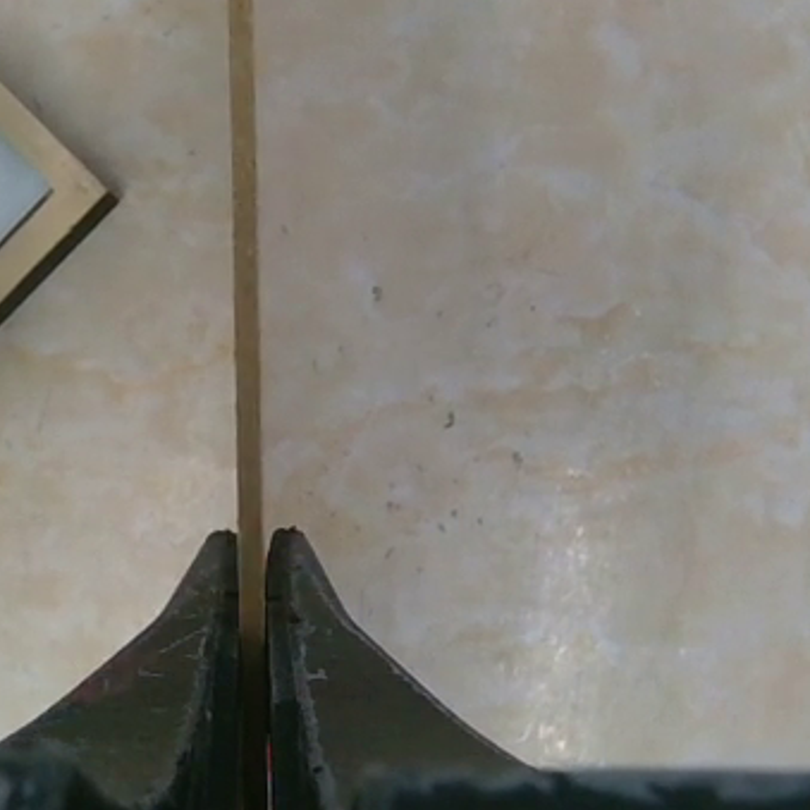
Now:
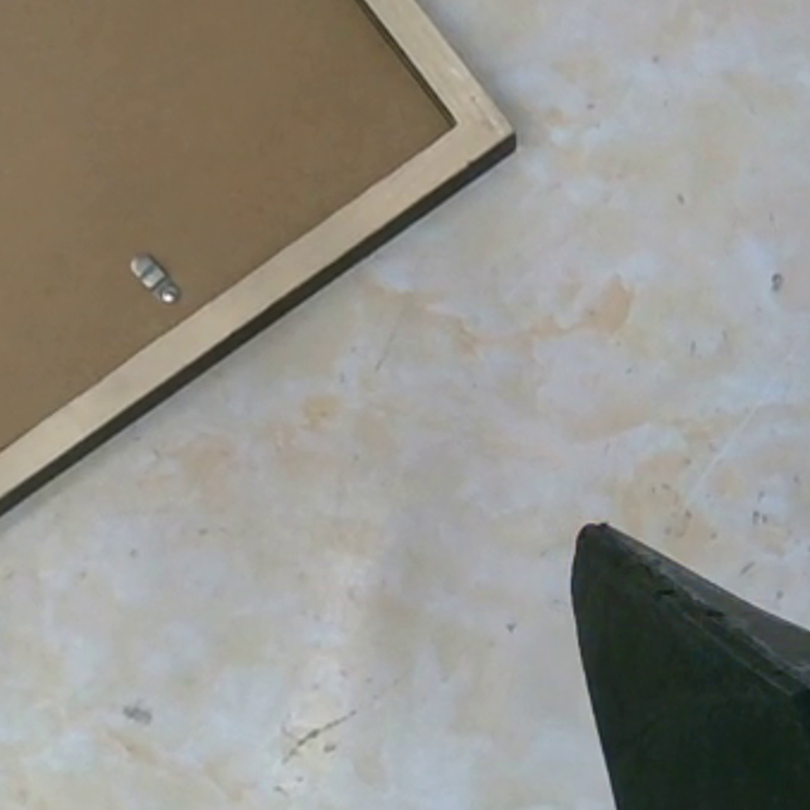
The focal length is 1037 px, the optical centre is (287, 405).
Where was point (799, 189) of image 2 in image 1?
[383, 207]
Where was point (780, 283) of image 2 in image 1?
[380, 294]
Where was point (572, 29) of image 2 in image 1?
[163, 81]
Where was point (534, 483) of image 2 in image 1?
[196, 511]
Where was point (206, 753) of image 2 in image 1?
out of view
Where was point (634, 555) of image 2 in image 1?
on the gripper
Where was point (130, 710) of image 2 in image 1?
out of view
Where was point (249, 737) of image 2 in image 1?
out of view
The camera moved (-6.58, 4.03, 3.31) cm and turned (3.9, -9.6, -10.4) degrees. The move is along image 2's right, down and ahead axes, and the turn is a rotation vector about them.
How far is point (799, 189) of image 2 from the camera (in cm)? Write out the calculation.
In image 1: (383, 207)
Lens distortion: small
Corrected for the turn = (383, 207) rotated by (-3.9, 9.6, 10.4) degrees = (589, 311)
Disparity in x = 589 − 799 = -210 px
Pixels from centre = 589 − 287 = 302 px
Depth = (focal length × move right − pixels from centre × move ahead) ÷ disparity = (1037 × (-6.58) − 302 × 3.31) ÷ (-210) = (-6823.46 − 999.62) ÷ (-210) = -7823.08 ÷ (-210) = 37.3 cm
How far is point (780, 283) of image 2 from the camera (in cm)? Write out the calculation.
In image 1: (380, 294)
Lens distortion: small
Corrected for the turn = (380, 294) rotated by (-3.9, 9.6, 10.4) degrees = (571, 398)
Disparity in x = 571 − 780 = -209 px
Pixels from centre = 571 − 287 = 284 px
Depth = (focal length × move right − pixels from centre × move ahead) ÷ disparity = (1037 × (-6.58) − 284 × 3.31) ÷ (-209) = (-6823.46 − 940.04) ÷ (-209) = -7763.5 ÷ (-209) = 37.1 cm
